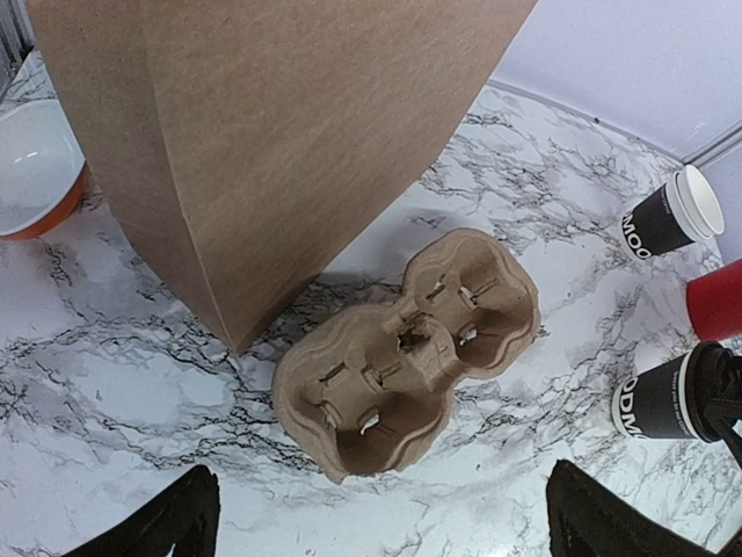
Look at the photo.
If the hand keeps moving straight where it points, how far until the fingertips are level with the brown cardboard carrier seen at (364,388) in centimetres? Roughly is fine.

16 cm more.

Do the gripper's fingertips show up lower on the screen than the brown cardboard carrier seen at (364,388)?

Yes.

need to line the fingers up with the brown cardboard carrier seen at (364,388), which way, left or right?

Left!

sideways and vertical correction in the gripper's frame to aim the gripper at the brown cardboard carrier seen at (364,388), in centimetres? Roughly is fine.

It's 1 cm to the left and 9 cm down in the gripper's frame.

